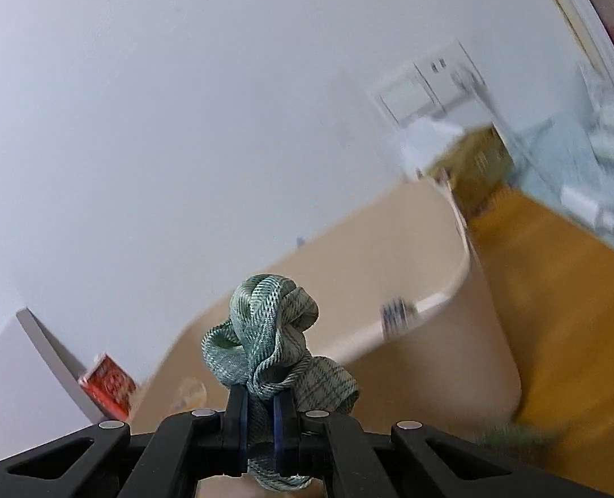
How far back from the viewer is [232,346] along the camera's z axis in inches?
5.38

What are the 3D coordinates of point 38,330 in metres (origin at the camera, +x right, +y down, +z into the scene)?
(-0.570, 0.164, 0.758)

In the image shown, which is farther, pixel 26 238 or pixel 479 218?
pixel 26 238

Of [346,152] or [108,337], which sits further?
[108,337]

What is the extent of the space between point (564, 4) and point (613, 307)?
591mm

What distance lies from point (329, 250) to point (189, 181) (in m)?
0.366

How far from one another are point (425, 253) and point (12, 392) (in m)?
0.930

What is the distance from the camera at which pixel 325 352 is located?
439 mm

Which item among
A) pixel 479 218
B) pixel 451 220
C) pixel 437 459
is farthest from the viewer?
pixel 479 218

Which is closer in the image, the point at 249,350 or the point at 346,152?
the point at 249,350

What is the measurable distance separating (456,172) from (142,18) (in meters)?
0.526

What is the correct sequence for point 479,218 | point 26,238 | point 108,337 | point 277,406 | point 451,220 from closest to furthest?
point 277,406 < point 451,220 < point 479,218 < point 26,238 < point 108,337

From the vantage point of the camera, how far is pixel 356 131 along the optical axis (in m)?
0.646

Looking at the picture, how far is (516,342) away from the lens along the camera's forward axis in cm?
28.9

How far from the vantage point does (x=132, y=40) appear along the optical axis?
1.924ft

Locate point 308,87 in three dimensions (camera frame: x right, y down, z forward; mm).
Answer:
(6, -250, 622)

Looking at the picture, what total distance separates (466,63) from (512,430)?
58.4 cm

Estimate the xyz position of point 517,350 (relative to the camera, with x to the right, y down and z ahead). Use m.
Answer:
(0.159, 0.071, 0.282)

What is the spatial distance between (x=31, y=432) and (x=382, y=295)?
90.4cm

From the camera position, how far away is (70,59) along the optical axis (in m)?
0.590

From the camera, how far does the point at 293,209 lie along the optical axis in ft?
2.268

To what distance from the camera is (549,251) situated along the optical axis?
0.345m

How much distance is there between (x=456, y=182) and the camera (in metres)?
0.474
